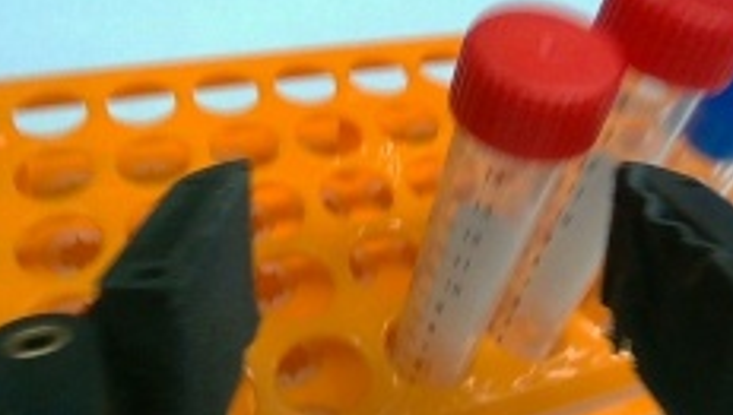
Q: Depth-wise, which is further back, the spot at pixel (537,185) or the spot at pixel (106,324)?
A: spot at pixel (537,185)
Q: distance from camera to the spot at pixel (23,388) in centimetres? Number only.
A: 6
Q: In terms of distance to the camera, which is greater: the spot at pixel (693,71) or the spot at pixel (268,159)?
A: spot at pixel (268,159)
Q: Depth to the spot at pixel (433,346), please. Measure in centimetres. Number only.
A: 13
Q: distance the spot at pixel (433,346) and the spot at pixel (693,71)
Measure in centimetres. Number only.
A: 7
